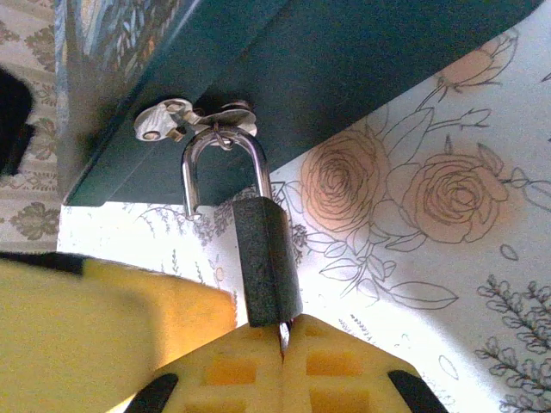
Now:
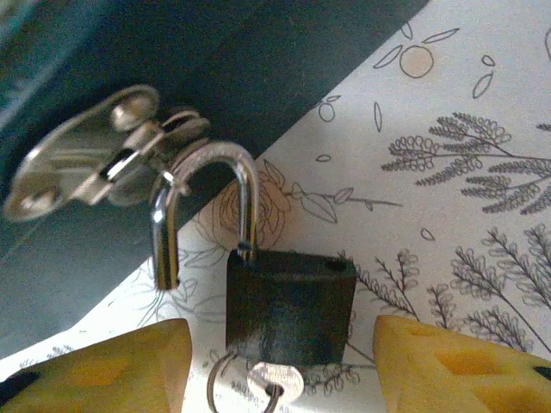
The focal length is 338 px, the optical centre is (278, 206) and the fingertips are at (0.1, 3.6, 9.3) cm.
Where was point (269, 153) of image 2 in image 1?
[485, 137]
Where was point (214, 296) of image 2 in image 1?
[413, 281]
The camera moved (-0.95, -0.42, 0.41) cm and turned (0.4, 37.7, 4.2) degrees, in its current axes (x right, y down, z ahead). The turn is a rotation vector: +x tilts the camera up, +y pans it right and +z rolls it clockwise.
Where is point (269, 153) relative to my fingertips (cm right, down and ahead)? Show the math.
Same point in image 1: (485, 137)
Lens distortion: small
With the camera's turn undone = (485, 137) rotated by (-0.4, -37.7, -4.2) degrees = (237, 144)
Shift in x = 237 - 269 = -32 px
Pixels from centre = 237 - 278 = -41 px
Depth = (focal length * move right - pixels from centre * move ahead) / shift = (338 * (-0.95) - (-41) * 0.41) / (-32) = (-321.1 - (-16.81)) / (-32) = -304.29 / (-32) = 9.5 cm
Right of the camera = (x - centre x) * depth / focal length = (269 - 278) * 9.5 / 338 = -0.3 cm
Down from the camera = (y - centre y) * depth / focal length = (153 - 206) * 9.5 / 338 = -1.5 cm
From the fingertips = (right, down, depth) - fingertips = (-0.3, -1.5, 9.5) - (0.1, 3.6, 9.3) = (-0.4, -5.1, 0.2) cm
Is that point where the fingertips would close? no
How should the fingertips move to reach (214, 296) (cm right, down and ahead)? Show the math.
Same point in image 1: (413, 281)
Lens distortion: small
With the camera's turn undone = (413, 281) rotated by (-0.4, -37.7, -4.2) degrees = (187, 279)
Shift in x = 187 - 214 = -27 px
Pixels from centre = 187 - 278 = -91 px
Depth = (focal length * move right - pixels from centre * move ahead) / shift = (338 * (-0.95) - (-91) * 0.41) / (-27) = (-321.1 - (-37.31)) / (-27) = -283.79 / (-27) = 10.5 cm
Right of the camera = (x - centre x) * depth / focal length = (214 - 278) * 10.5 / 338 = -2.0 cm
Down from the camera = (y - centre y) * depth / focal length = (296 - 206) * 10.5 / 338 = 2.8 cm
From the fingertips = (right, down, depth) - fingertips = (-2.0, 2.8, 10.5) - (0.1, 3.6, 9.3) = (-2.1, -0.8, 1.2) cm
Is that point where the fingertips would close? maybe
